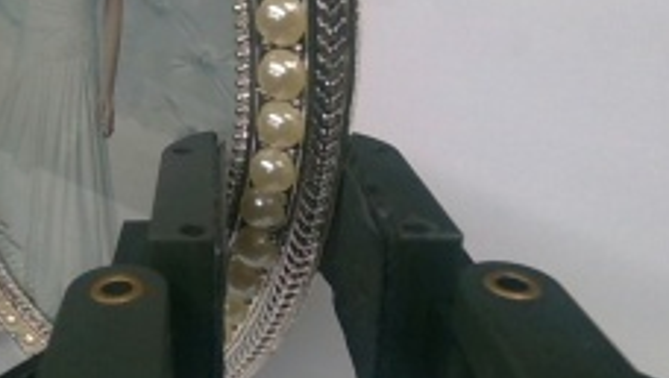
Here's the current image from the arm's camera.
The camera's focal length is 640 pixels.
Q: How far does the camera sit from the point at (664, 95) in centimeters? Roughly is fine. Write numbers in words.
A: twenty-five centimetres
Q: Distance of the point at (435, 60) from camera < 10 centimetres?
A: no
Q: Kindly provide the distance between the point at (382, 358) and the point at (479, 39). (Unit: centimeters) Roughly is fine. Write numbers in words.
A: twenty-two centimetres
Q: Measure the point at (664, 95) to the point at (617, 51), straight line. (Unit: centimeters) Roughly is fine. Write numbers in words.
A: three centimetres
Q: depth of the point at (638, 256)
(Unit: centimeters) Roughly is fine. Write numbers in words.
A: twenty-one centimetres
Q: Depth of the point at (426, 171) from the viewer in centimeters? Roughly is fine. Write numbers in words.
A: twenty-three centimetres
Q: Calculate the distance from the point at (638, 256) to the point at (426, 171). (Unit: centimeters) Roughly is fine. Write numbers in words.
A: seven centimetres
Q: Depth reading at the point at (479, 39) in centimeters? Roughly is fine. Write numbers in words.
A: twenty-seven centimetres
